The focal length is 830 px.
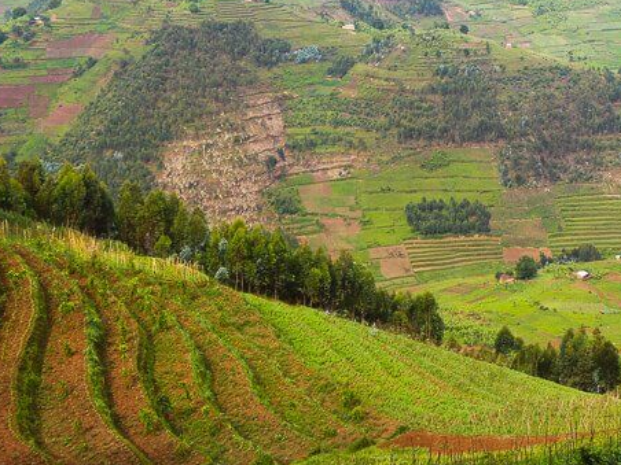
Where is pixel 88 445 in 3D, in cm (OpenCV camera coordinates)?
(-708, 680, 2652)

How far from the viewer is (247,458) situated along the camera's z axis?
2778cm

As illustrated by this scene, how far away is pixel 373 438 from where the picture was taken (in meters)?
31.2

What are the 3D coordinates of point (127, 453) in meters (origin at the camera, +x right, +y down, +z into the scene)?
(-5.78, 6.97, 26.17)

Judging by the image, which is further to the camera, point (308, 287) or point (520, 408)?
point (308, 287)

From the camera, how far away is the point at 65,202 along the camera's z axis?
56.3m

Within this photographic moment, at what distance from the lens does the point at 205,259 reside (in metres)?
54.6

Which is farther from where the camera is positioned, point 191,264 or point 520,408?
point 191,264

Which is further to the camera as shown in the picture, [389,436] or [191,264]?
[191,264]

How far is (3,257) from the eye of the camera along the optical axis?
37.0 m

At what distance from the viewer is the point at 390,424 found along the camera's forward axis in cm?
3215

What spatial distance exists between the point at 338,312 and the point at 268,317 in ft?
61.5

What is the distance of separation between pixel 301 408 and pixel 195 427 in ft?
15.9

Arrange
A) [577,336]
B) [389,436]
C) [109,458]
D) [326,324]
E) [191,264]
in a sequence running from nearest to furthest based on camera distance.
1. [109,458]
2. [389,436]
3. [326,324]
4. [191,264]
5. [577,336]

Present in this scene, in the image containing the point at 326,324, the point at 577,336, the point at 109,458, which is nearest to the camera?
the point at 109,458

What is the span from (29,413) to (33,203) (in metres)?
31.0

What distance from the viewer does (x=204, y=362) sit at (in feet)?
109

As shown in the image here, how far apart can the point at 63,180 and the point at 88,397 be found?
3044 cm

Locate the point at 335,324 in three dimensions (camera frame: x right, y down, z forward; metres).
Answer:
(1.28, 4.66, 42.14)

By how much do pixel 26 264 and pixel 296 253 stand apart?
2235cm

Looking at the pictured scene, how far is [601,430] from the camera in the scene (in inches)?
1258

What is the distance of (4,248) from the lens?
37.9m

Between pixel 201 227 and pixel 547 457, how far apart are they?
36.4m
